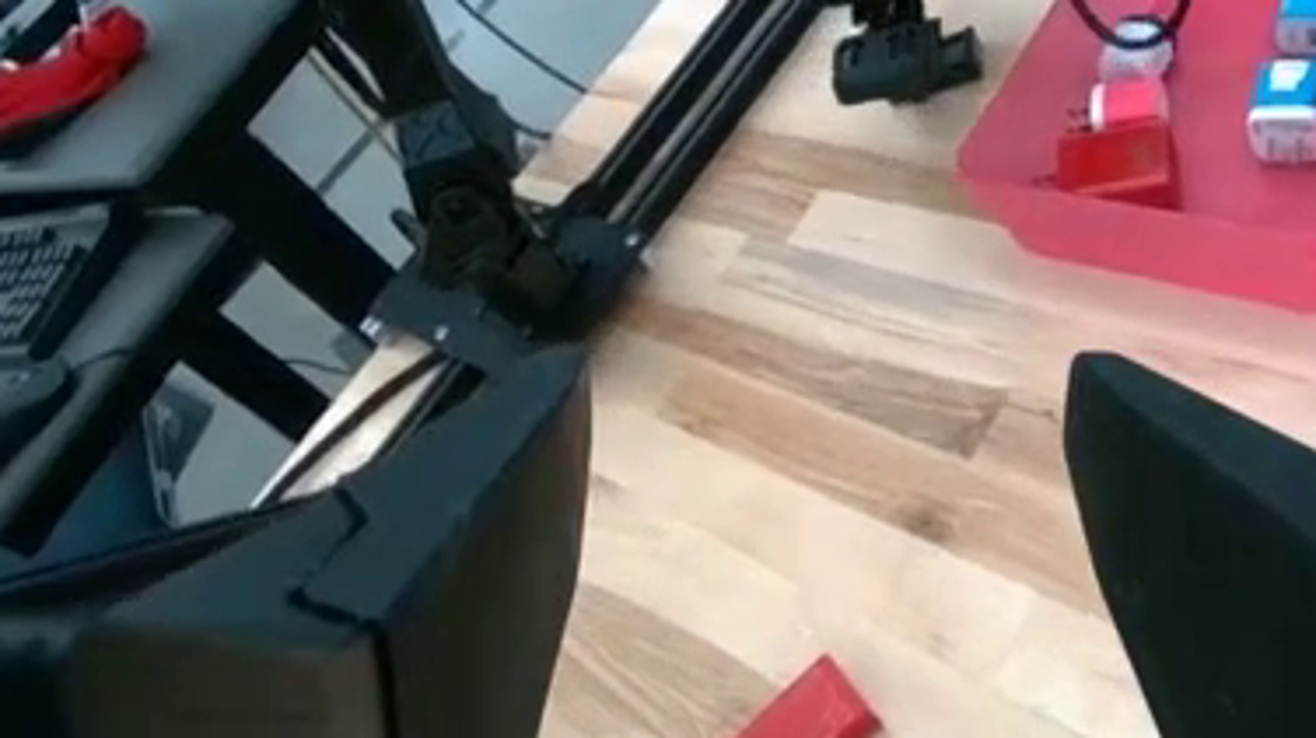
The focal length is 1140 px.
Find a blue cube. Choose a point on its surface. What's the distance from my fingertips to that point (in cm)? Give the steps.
Where the fingertips would meet: at (835, 394), depth: about 10.9 cm
Blue cube: at (1289, 138), depth: about 53.7 cm
Forward = object depth - fingertip depth = 53.7 - 10.9 = 42.8 cm
Right of the fingertips: about 25.8 cm
Down from the fingertips: about -4.9 cm
Straight-line distance = sqrt(forward^2 + right^2 + down^2) = sqrt(42.8^2 + 25.8^2 + (-4.9)^2) = 50.2 cm
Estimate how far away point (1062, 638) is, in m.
0.459
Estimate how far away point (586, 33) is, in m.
3.096
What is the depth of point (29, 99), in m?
1.081
